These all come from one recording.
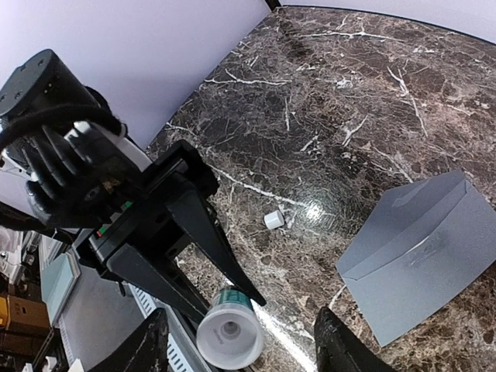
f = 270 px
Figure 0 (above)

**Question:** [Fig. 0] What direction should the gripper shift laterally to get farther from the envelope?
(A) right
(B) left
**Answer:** (B)

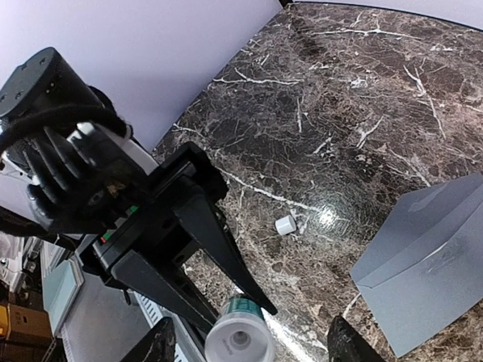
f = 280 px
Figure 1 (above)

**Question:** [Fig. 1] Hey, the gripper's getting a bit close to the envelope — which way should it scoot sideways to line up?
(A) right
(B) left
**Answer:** (A)

